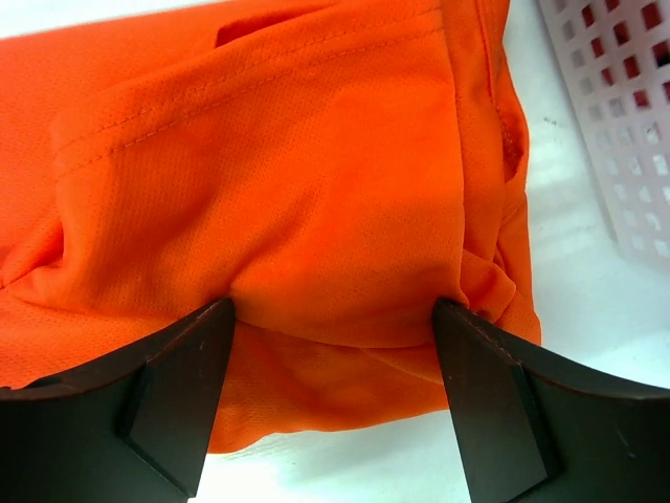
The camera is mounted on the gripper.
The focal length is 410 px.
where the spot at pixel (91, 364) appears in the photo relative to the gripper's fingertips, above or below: below
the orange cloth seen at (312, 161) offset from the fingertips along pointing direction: 2.9 centimeters
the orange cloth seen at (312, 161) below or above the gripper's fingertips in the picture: above
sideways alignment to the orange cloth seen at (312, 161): 0.6 centimeters left
